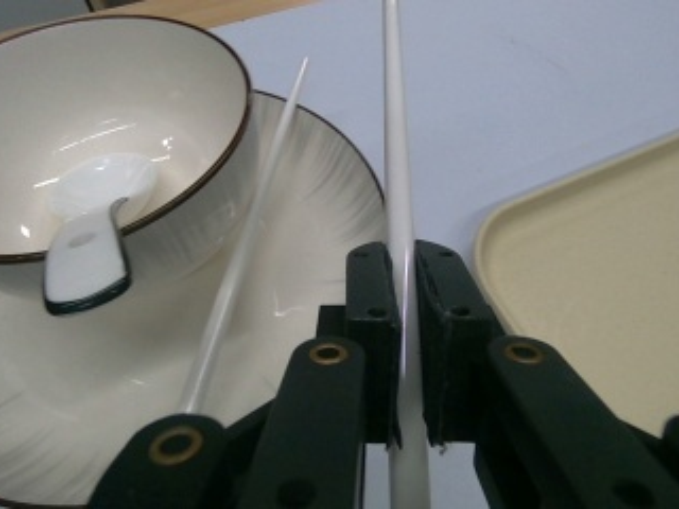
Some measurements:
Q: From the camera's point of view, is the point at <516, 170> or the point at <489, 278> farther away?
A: The point at <516, 170>
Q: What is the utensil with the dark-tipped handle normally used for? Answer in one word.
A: Eating
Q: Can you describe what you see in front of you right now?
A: My black gripper is holding a thin white stick that looks like a chopstick, and a similar one lies to its left. On the left, a cream bowl with a brown rim sits on a matching plate and has a white spoon in it. Part of a beige tray is visible on the right, on a pale bluish surface.
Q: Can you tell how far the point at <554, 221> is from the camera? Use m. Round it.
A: 0.21 m
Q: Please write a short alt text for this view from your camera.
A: A black robot gripper holds a thin white stick beside a bowl, a plate and a beige tray.
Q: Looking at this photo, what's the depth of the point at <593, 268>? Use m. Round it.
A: 0.20 m
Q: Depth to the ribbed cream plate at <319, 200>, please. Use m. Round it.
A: 0.21 m
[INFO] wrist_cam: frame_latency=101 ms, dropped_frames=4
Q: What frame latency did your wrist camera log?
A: The logged frame latency was 101 ms.
